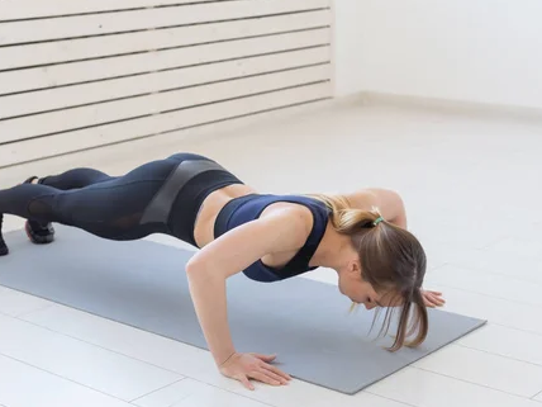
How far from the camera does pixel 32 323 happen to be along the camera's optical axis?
3.05 meters

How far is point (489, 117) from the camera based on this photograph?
6.39m

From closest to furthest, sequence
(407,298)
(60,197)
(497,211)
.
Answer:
(407,298)
(60,197)
(497,211)

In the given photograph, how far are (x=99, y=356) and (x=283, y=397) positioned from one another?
0.58 m

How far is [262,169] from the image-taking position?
16.6ft

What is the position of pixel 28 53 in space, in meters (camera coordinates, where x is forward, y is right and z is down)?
(4.86, -1.16, -0.72)

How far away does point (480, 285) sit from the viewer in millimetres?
3342

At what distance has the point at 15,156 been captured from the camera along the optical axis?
4.89 m

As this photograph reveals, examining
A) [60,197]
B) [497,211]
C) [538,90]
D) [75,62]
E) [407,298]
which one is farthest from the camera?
[538,90]

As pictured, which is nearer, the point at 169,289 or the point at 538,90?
the point at 169,289

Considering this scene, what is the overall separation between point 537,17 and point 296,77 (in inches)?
59.2

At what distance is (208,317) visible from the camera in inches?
100

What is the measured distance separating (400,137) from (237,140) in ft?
3.03

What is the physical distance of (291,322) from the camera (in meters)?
3.01

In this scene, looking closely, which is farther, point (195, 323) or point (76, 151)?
point (76, 151)

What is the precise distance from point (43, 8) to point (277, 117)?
194cm

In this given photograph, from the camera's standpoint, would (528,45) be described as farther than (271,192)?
Yes

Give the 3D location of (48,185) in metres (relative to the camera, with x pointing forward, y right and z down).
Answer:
(3.49, -0.76, -0.06)

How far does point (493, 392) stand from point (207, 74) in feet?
11.9

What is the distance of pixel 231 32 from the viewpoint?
5950 mm

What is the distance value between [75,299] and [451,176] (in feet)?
7.20

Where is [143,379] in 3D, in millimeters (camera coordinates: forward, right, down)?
(2656, -332, 459)

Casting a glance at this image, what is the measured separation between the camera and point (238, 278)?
11.2 feet
